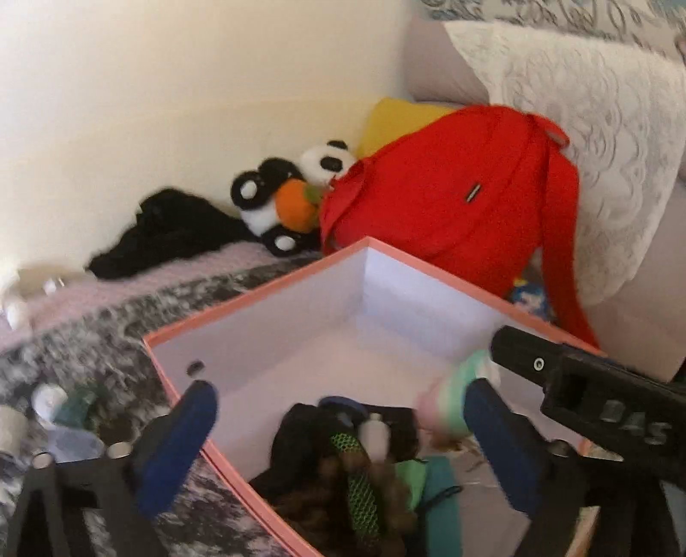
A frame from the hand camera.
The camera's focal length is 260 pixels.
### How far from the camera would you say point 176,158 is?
Its depth is about 544 millimeters.

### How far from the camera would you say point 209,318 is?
Its depth is about 254 millimeters.

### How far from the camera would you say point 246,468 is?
Its depth is about 248 millimeters.

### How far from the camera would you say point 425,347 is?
Its depth is about 403 millimeters.

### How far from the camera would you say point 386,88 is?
Its depth is about 694 millimeters.

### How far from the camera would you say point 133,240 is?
Its depth is about 520 millimeters.

